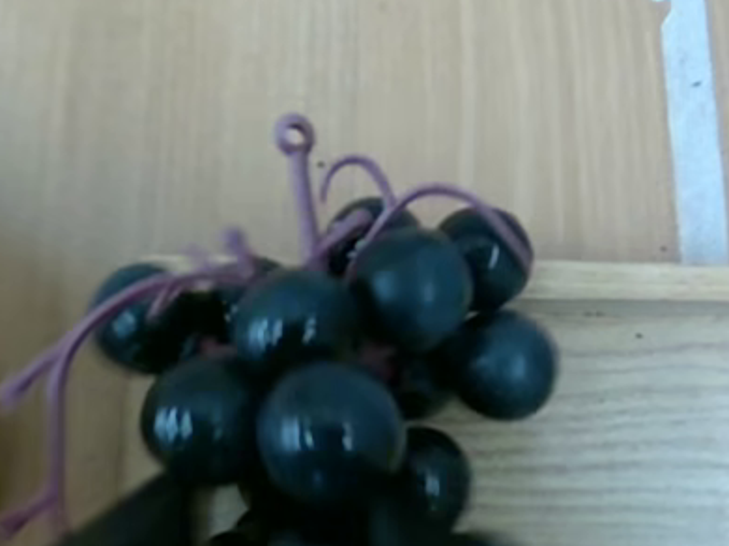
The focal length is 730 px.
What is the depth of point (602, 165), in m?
0.182
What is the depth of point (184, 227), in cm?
18.5
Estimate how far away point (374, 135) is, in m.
0.187
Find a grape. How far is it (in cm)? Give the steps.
Pixel: (318, 348)
Opposite edges: (229, 329), (354, 303)
Apparent span = √((354 - 229)² + (329 - 303)²) = 128 px
Real span ≈ 2.0 cm
Distance = focal length × real span / apparent span = 730 × 2.0 / 128 = 11.4 cm
